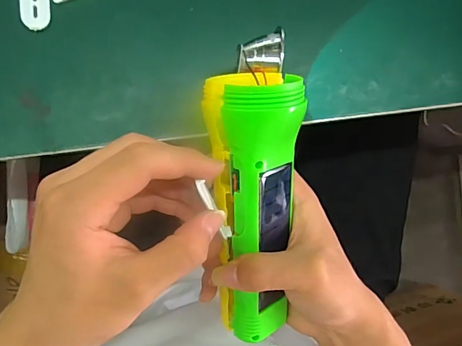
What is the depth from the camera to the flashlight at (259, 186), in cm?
24.8
